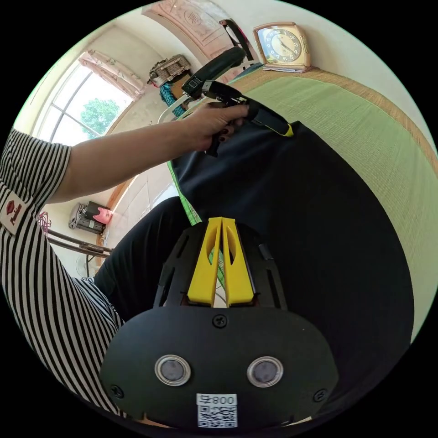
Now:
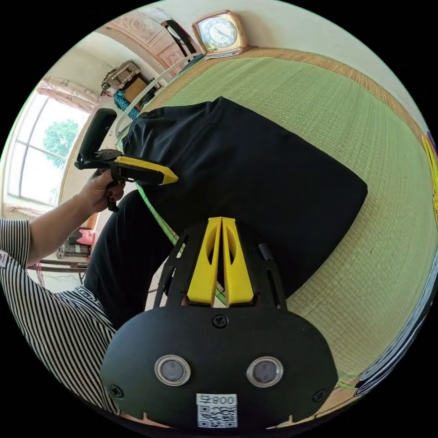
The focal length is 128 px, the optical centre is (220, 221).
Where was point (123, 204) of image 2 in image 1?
[161, 210]
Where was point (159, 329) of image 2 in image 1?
on the gripper
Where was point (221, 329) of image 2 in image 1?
on the gripper
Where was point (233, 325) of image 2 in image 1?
on the gripper
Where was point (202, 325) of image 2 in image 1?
on the gripper
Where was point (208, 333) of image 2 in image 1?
on the gripper
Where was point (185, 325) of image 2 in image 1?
on the gripper
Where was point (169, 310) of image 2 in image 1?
on the gripper
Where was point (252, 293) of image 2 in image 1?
on the gripper
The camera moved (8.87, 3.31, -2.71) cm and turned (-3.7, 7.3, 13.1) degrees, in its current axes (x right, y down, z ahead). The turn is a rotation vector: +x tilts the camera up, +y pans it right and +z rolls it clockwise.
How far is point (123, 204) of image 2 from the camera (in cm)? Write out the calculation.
In image 1: (161, 210)
Lens distortion: too large to triangulate
Depth by eye ≈ 28.3 cm
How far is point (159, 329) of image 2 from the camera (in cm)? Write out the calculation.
In image 1: it moves with the camera, so can't triangulate
Depth by eye ≈ 3.8 cm
